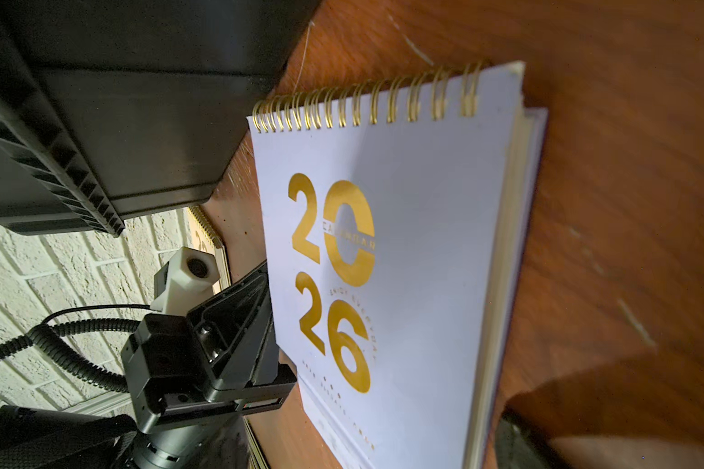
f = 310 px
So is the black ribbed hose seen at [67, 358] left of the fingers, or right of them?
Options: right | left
left
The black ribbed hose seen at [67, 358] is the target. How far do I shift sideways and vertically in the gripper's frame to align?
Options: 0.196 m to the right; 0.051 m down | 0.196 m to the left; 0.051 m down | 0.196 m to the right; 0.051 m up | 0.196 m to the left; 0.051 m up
0.196 m to the left; 0.051 m down
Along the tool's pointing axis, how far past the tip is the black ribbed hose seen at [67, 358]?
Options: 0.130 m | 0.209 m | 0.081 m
0.081 m
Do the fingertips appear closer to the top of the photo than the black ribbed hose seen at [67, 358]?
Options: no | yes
no
